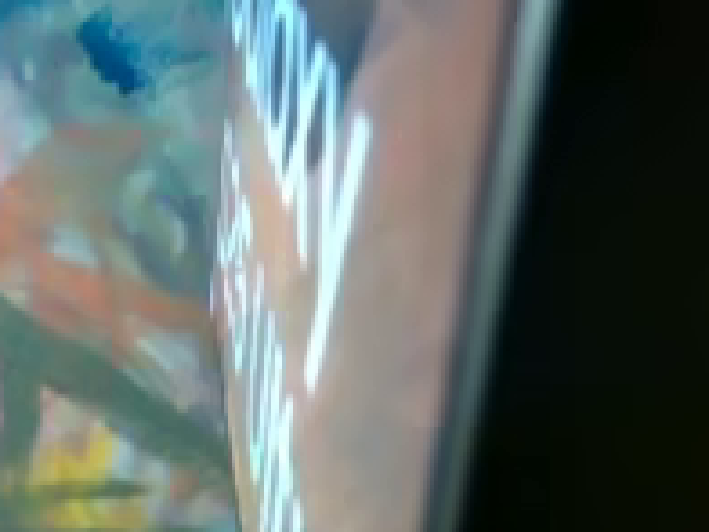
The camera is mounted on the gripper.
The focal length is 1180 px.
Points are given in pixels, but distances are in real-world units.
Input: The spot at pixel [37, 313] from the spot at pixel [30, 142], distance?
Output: 7.4 inches
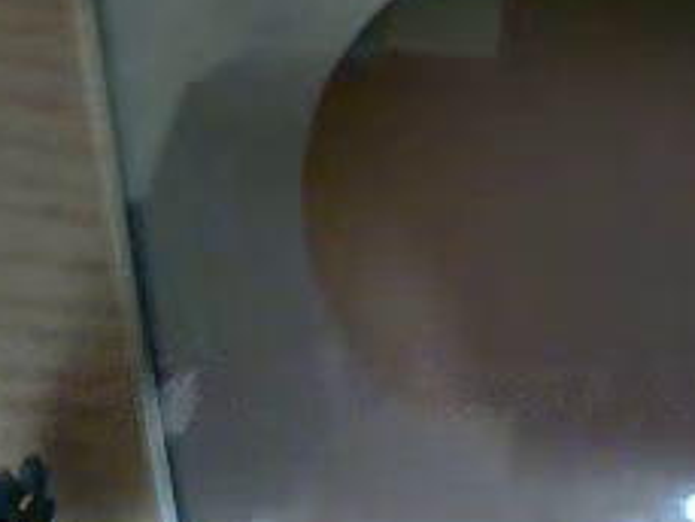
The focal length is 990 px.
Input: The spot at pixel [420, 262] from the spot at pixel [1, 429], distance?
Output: 1.9 inches
